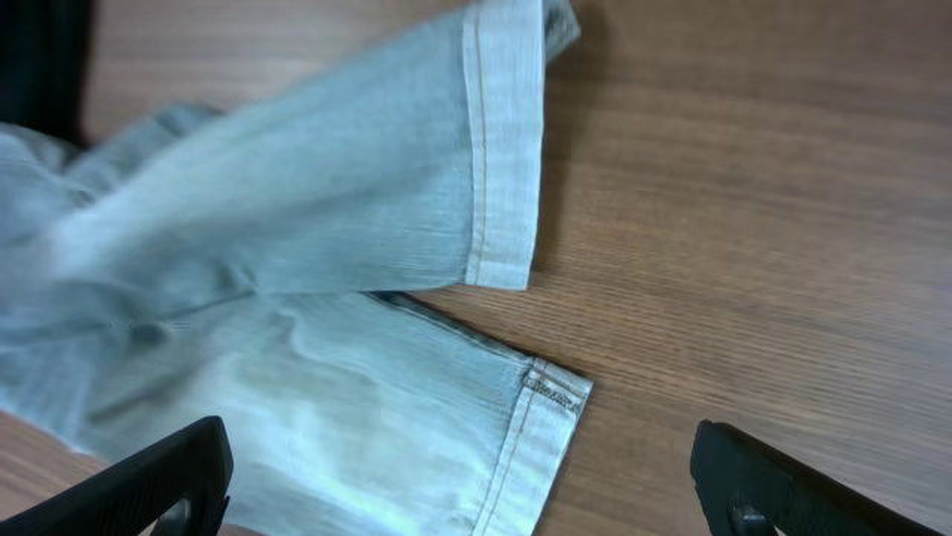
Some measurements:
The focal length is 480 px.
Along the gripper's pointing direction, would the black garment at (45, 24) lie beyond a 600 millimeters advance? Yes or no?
no
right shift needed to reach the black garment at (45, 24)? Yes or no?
no
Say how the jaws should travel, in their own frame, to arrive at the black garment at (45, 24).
274 millimeters to the left, then 85 millimeters up, then 269 millimeters forward
